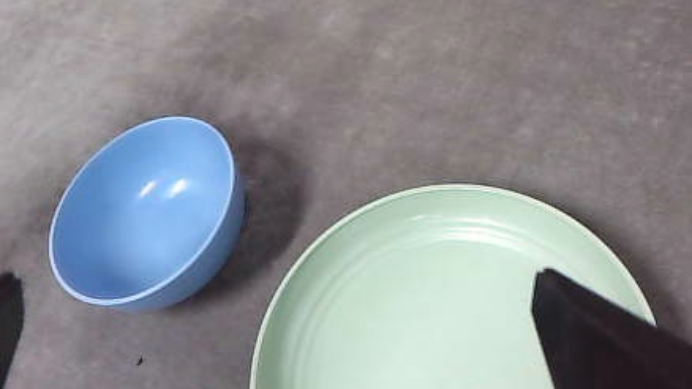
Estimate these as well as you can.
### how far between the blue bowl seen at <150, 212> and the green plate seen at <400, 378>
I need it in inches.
8.6 in

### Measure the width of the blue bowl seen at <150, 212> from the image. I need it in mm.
131 mm

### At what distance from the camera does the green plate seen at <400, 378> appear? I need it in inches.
14.5 in

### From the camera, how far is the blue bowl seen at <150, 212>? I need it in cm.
51.0 cm

